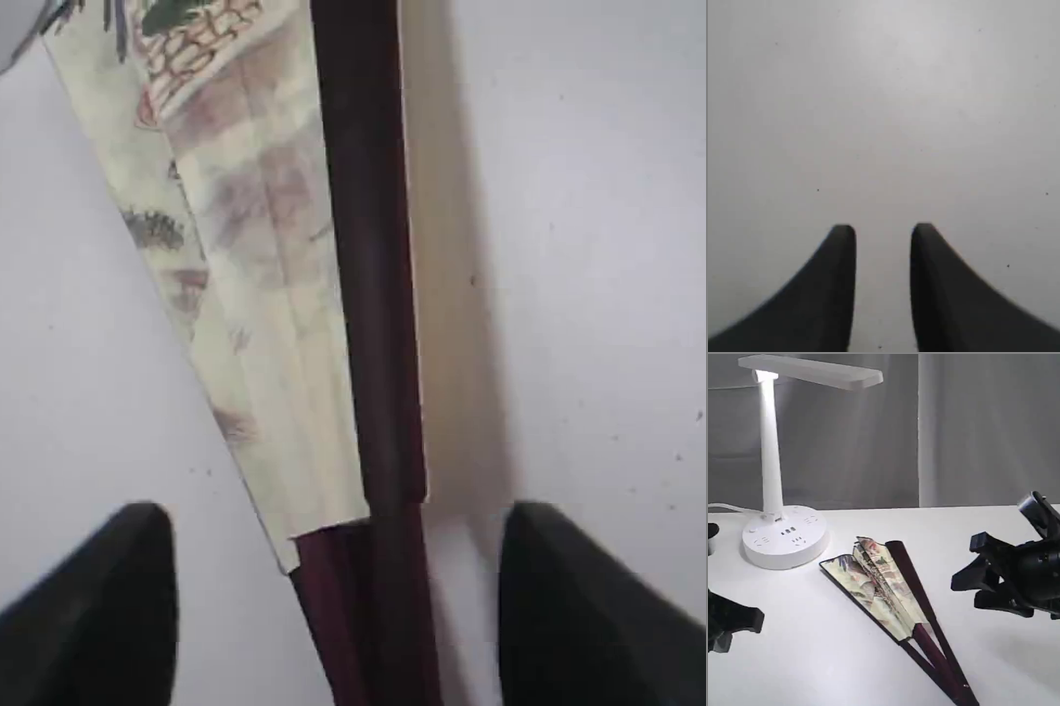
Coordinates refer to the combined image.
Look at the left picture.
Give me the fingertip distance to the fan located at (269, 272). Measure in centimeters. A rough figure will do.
11
